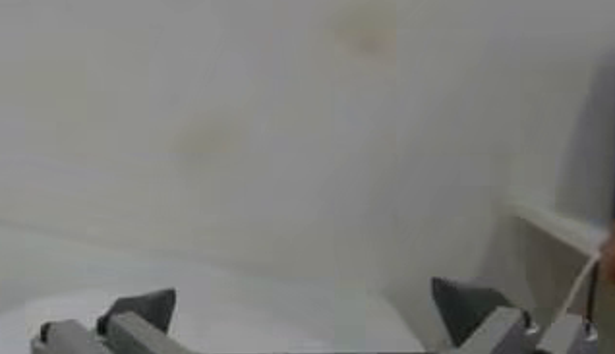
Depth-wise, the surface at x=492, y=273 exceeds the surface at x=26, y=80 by 13.3 centimetres.
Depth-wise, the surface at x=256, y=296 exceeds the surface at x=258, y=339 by 11.6 centimetres.
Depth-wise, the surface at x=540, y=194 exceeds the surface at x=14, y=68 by 12.8 centimetres.
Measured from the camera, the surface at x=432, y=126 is 78.7 centimetres away.
